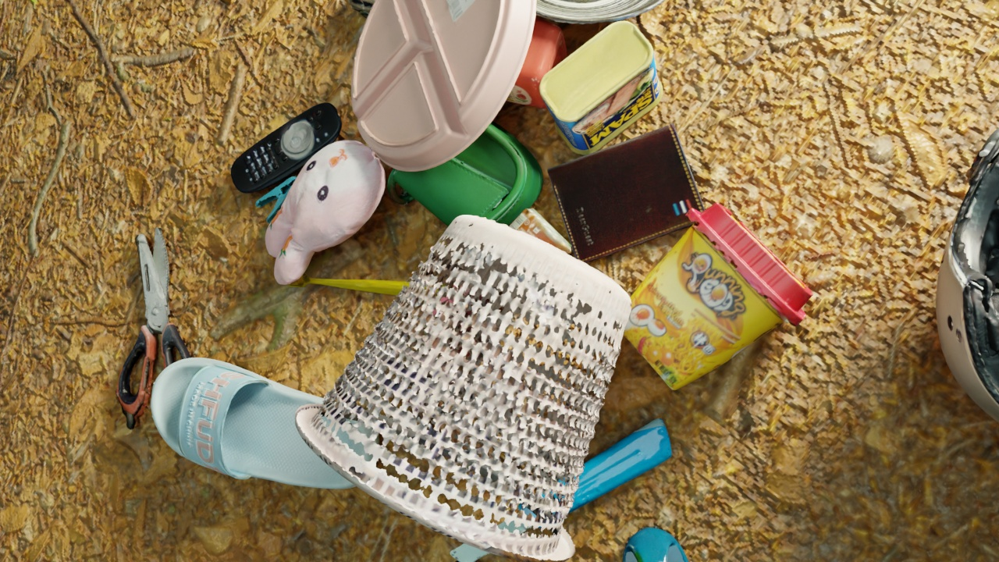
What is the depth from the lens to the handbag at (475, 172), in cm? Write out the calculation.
Opposite edges: (399, 203), (523, 145)
Real span across the view: about 12.8 cm
Apparent span = sqrt((523 - 399)^2 + (203 - 145)^2) = 137 px
Focal length: about 720 px
Depth = focal length * real span / apparent span = 720 * 12.8 / 137 = 67.3 cm
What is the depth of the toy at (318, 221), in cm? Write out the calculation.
Opposite edges: (380, 161), (275, 280)
Real span across the view: about 15.6 cm
Apparent span = sqrt((380 - 275)^2 + (280 - 161)^2) = 159 px
Depth = focal length * real span / apparent span = 720 * 15.6 / 159 = 70.6 cm
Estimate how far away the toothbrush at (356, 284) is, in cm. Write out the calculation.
Opposite edges: (292, 283), (402, 287)
Real span across the view: about 10.9 cm
Apparent span = sqrt((402 - 292)^2 + (287 - 283)^2) = 110 px
Depth = focal length * real span / apparent span = 720 * 10.9 / 110 = 71.3 cm
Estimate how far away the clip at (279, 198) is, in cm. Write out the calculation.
Opposite edges: (295, 176), (266, 221)
Real span across the view: about 5.6 cm
Apparent span = sqrt((295 - 266)^2 + (221 - 176)^2) = 54 px
Depth = focal length * real span / apparent span = 720 * 5.6 / 54 = 74.7 cm
